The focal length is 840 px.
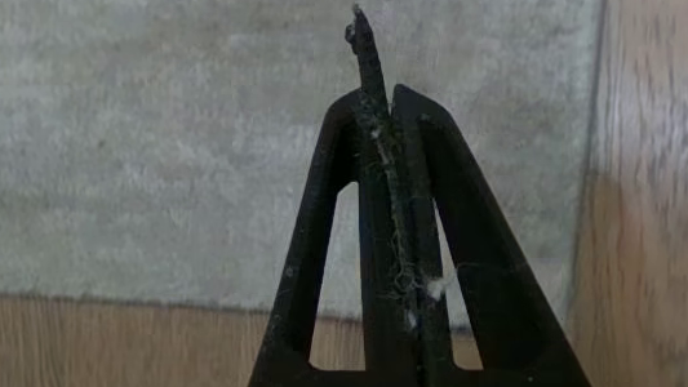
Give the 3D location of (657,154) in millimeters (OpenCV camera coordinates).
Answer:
(223, -28, 600)

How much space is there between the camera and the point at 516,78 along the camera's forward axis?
0.579m

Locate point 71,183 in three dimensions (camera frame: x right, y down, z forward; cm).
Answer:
(-19.4, -0.6, 58.1)

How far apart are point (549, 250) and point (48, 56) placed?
377 millimetres

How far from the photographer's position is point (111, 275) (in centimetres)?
58.8

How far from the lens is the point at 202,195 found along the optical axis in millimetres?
583

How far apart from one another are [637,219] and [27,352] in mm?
452

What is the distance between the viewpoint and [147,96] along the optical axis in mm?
576

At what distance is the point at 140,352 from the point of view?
1.980 feet

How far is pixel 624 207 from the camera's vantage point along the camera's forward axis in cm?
60.3

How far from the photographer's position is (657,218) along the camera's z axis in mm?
604

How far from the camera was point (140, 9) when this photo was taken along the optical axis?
571 mm

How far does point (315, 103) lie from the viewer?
22.78 inches

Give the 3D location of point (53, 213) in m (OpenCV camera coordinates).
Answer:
(-0.207, 0.015, 0.583)
